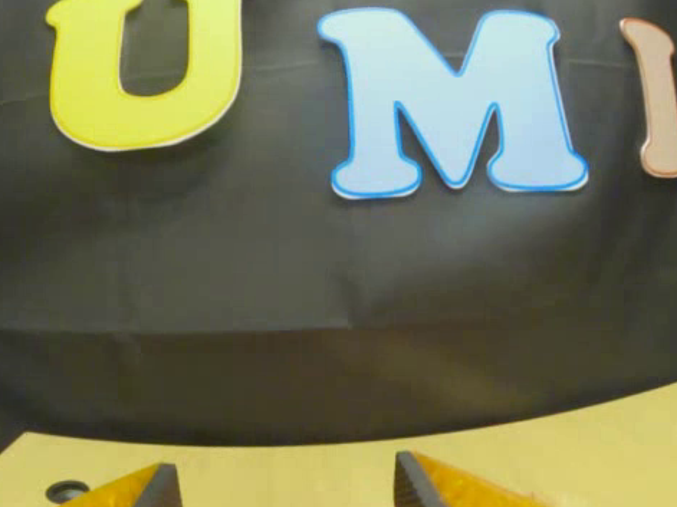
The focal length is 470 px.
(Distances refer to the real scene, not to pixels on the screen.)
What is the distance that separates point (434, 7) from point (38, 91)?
2.205 feet

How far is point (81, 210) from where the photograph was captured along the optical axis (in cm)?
60.6

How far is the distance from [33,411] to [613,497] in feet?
2.800

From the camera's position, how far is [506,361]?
2.101 ft

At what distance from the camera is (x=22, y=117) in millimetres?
586

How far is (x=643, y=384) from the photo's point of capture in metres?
0.656

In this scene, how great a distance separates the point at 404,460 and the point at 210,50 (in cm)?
68.9

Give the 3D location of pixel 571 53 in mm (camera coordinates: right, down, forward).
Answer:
(415, -388, 656)

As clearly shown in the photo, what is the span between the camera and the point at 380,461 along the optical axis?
0.554m

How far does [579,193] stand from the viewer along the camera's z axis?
0.647 m

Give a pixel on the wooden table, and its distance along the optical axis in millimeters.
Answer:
[624,450], 489 millimeters

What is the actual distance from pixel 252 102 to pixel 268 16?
180mm

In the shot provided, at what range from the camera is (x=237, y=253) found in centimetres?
62.0

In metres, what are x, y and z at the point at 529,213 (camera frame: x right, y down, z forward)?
(0.286, -0.068, 0.642)

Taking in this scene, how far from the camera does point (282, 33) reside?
2.084 ft
